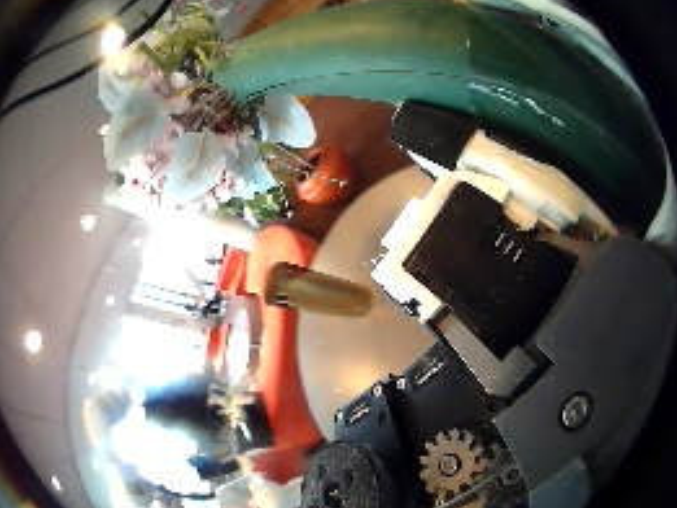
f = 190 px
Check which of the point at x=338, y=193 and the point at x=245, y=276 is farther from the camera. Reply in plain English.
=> That's the point at x=245, y=276.
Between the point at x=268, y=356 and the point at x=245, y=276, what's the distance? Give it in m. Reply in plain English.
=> They're about 2.128m apart.
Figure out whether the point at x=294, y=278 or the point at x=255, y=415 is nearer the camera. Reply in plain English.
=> Closer: the point at x=294, y=278
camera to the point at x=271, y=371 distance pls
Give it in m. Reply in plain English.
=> The point at x=271, y=371 sits about 1.030m away.
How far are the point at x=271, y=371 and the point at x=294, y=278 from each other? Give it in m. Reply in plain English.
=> Approximately 0.965m.
